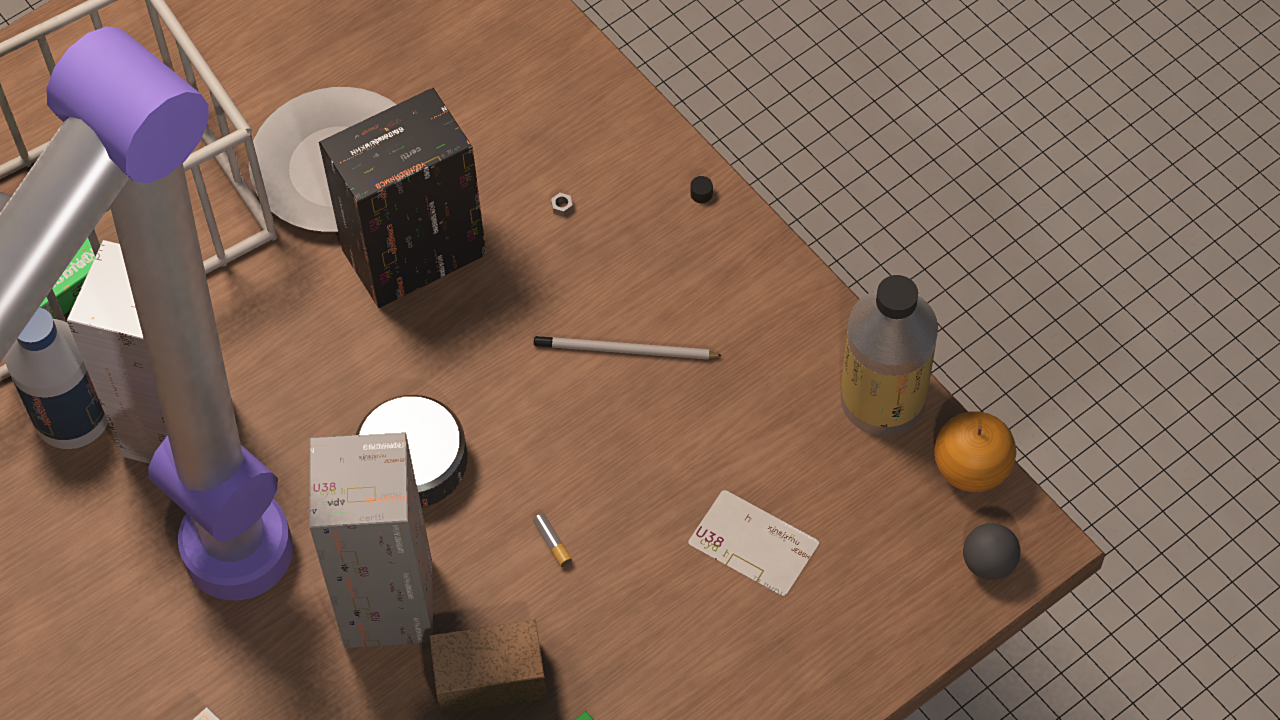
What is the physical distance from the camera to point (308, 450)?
2023 mm

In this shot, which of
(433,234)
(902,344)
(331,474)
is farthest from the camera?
(433,234)

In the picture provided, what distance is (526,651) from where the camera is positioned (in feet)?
6.208

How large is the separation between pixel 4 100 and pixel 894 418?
0.750 metres

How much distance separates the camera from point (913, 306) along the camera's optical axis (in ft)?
6.221

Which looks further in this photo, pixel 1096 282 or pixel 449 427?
pixel 1096 282

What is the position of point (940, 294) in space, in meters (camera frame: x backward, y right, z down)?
(-2.878, 0.332, -0.072)

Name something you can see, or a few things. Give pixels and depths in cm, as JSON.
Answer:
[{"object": "nut", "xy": [561, 210], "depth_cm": 211.8}, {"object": "cap", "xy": [701, 189], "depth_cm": 212.1}]

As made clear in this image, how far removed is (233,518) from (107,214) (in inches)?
15.35

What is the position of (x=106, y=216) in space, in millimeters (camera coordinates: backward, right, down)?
(-2133, -437, -118)

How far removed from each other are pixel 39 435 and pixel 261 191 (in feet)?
0.844

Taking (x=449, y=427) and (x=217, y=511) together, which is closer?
(x=217, y=511)

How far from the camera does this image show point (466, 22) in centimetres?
222.4

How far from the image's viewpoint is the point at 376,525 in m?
1.764

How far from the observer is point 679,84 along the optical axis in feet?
9.916

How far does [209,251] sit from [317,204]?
9.6 centimetres

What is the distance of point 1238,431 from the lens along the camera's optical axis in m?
2.788

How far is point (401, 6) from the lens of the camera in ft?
7.327
